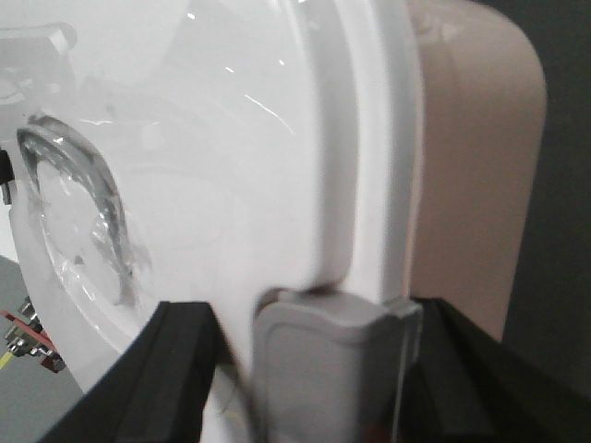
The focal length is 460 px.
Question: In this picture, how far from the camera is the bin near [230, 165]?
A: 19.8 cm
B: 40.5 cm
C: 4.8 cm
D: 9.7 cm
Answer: D

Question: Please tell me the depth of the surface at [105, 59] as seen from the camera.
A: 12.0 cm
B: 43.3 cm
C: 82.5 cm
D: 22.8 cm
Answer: A

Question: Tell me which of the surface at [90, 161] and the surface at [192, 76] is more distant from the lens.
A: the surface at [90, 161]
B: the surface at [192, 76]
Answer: A

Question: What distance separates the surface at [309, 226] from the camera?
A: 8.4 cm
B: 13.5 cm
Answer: A

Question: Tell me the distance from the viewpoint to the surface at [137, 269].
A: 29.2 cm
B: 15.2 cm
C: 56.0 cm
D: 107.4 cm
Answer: B

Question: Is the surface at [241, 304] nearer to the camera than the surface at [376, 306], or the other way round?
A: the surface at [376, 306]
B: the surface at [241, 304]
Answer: A

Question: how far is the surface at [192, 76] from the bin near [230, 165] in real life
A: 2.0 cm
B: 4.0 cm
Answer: A

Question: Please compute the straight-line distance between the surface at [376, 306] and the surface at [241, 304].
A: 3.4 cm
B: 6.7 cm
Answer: A

